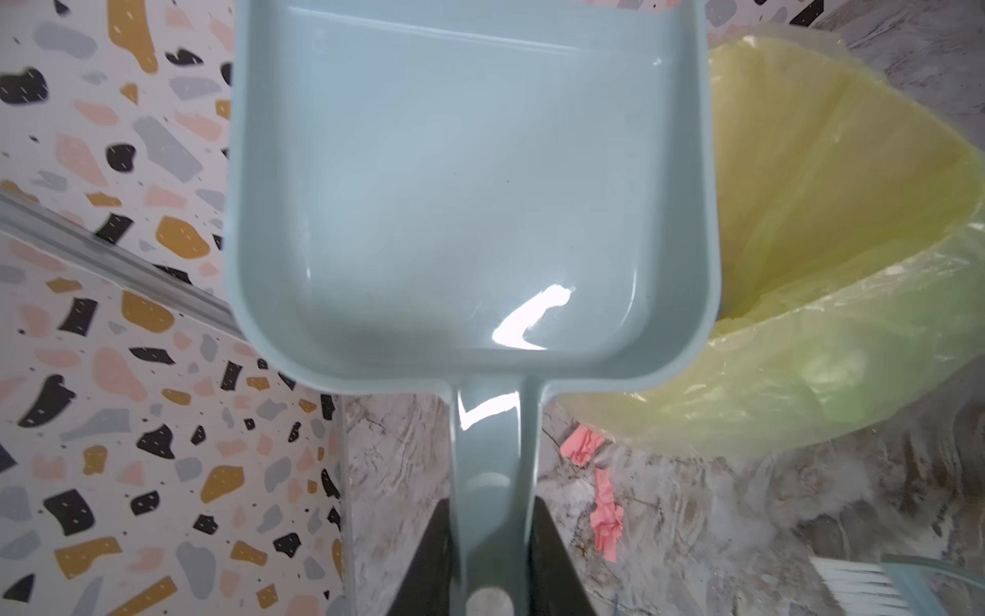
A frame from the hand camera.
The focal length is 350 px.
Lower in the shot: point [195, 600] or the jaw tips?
Point [195, 600]
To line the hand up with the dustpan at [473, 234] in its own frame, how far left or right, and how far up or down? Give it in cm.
Left: 0.2 cm, up: 6.3 cm
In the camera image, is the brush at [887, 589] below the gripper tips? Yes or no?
Yes
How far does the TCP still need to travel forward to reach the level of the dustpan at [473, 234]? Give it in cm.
4.5 cm
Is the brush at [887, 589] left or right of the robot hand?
Right
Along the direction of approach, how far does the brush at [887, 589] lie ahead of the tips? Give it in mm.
55 mm
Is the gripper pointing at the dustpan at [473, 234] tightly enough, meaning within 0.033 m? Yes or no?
No
